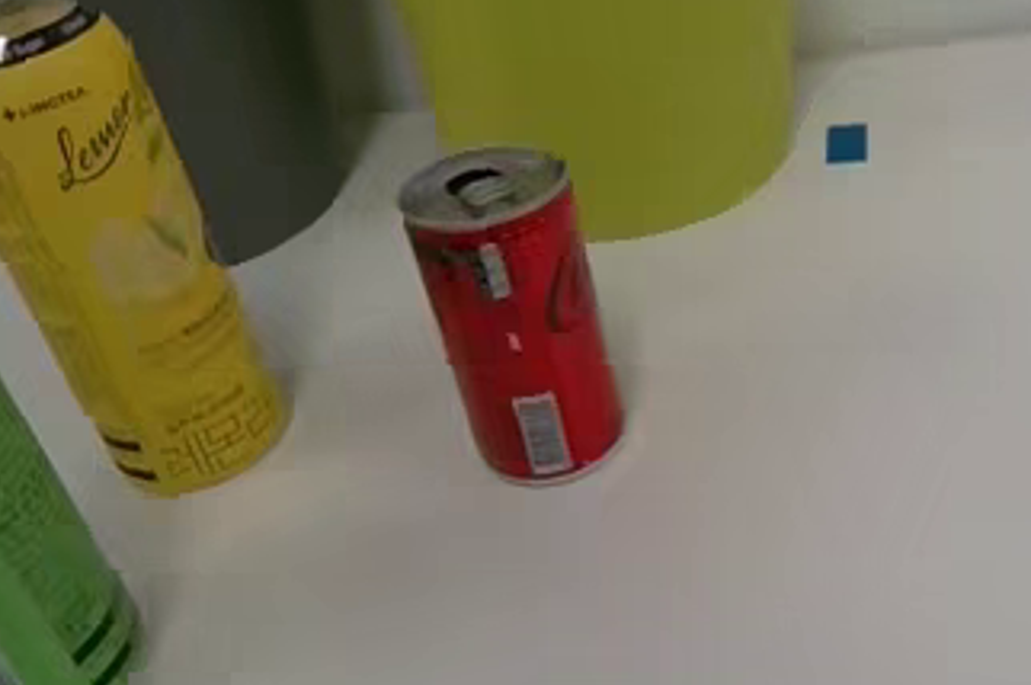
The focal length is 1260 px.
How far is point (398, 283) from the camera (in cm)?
55.1
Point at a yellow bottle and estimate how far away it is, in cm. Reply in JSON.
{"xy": [104, 248], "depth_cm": 39.4}
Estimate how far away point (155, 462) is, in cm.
44.4
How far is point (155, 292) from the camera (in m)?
0.410
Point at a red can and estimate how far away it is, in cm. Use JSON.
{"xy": [513, 315], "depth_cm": 38.2}
